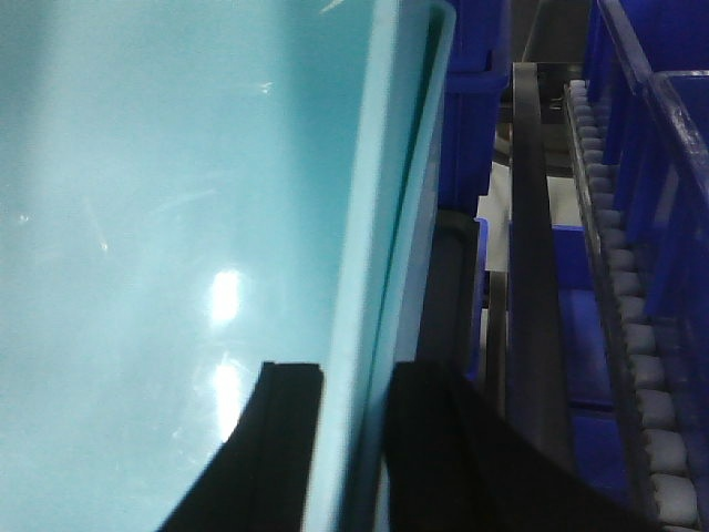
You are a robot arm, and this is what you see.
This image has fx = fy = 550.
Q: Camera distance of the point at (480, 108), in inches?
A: I'd say 20.5 in.
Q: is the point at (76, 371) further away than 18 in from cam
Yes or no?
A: No.
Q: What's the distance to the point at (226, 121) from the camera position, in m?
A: 0.226 m from the camera.
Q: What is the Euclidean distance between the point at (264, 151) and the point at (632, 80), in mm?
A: I get 425 mm.
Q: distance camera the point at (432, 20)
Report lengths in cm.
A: About 19.1 cm.
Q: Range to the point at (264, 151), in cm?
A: Estimated at 22.4 cm.
